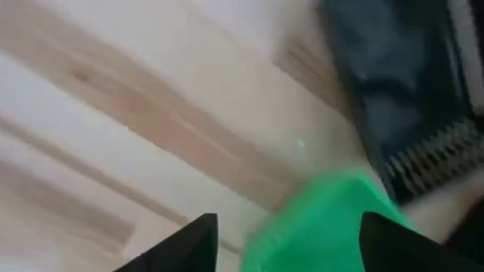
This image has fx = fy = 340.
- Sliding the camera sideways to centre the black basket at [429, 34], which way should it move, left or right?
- Right
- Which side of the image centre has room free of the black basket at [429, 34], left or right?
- Left
